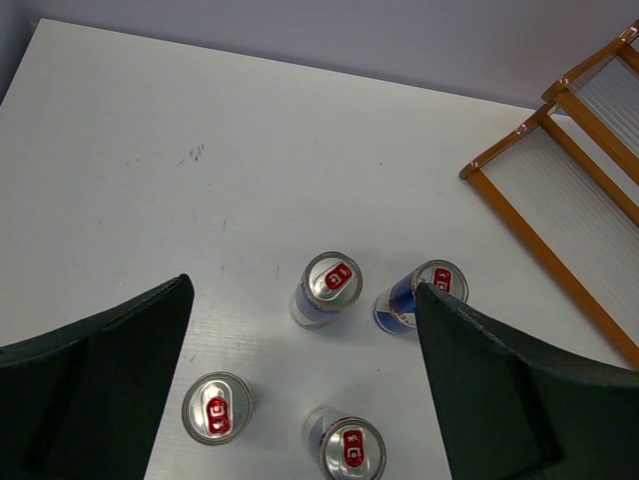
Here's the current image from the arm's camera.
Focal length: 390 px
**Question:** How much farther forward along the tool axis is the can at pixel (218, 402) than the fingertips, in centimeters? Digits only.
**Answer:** 1.0

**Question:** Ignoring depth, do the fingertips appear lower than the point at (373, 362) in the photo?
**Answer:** No

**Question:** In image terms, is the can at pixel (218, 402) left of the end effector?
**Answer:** Yes

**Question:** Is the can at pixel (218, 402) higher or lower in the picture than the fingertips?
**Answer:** Lower

